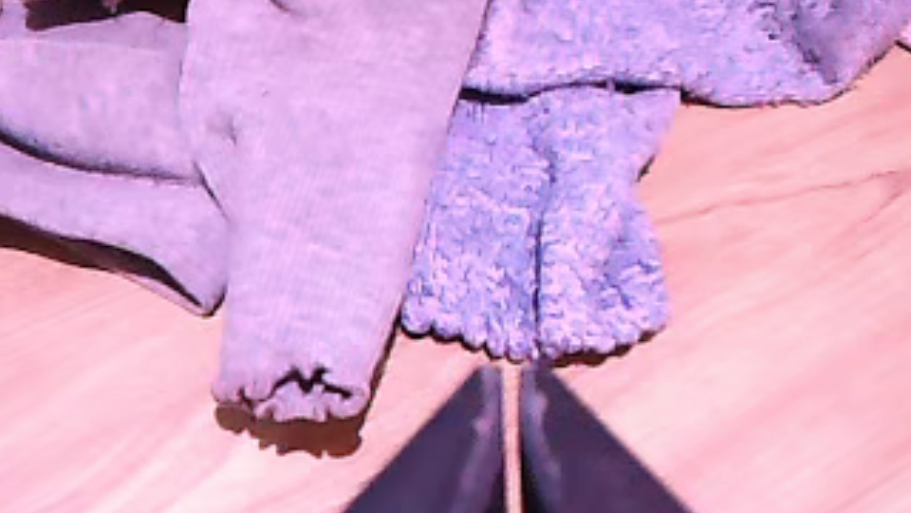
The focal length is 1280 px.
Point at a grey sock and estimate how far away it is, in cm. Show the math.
Position in the image: (337, 9)
Edge pixels: (193, 8), (458, 84)
Apparent size = sqrt((458 - 193)^2 + (84 - 8)^2) = 276 px
Real size ≈ 7.6 cm
Distance = focal length * real size / apparent size = 1280 * 7.6 / 276 = 35.2 cm
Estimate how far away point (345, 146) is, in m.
0.332
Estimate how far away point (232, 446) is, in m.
0.311
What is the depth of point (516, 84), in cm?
36.3
